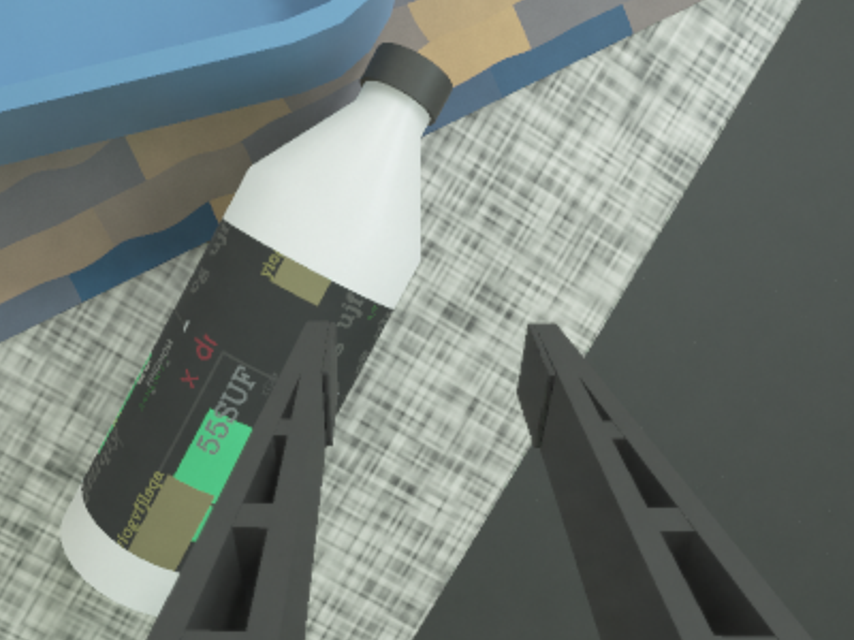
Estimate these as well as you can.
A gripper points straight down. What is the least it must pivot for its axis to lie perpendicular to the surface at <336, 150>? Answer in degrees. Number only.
36
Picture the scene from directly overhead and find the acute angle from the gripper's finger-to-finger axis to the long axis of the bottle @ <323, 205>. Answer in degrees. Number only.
62
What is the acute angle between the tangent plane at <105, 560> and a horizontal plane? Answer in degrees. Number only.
20
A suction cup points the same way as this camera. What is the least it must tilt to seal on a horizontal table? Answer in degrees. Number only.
12
